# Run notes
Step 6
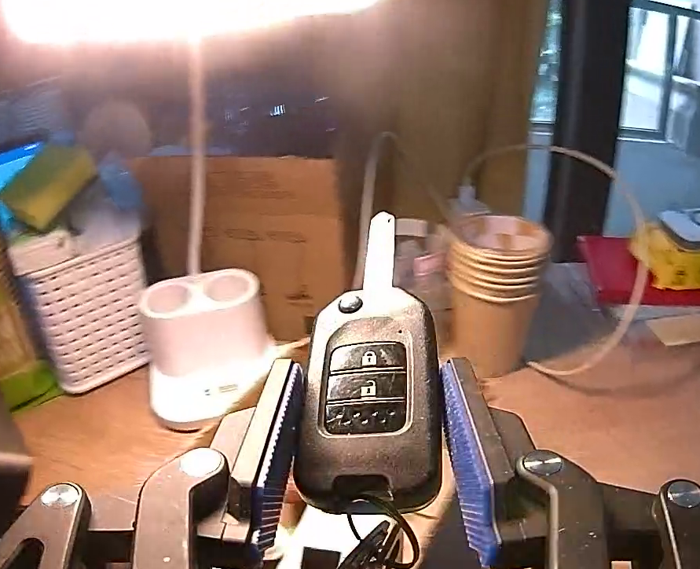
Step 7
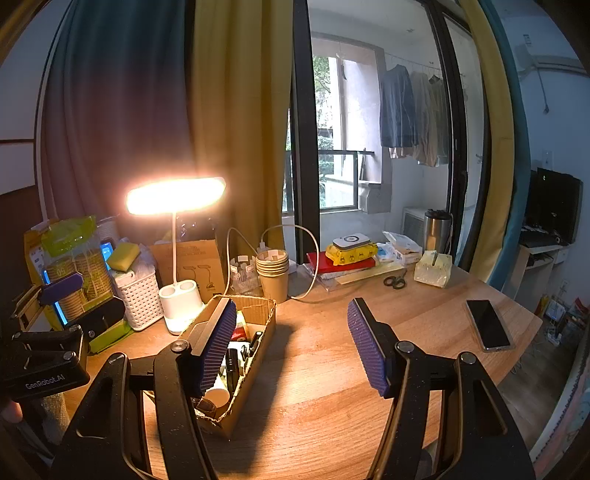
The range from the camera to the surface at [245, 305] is 44 centimetres.
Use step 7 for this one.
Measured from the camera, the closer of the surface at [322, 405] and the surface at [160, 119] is the surface at [322, 405].
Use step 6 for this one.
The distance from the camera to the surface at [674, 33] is 169 centimetres.
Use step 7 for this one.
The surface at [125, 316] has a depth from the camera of 39 centimetres.
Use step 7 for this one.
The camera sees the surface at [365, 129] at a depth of 219 centimetres.
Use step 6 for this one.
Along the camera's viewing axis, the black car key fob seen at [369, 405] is 11 centimetres out.
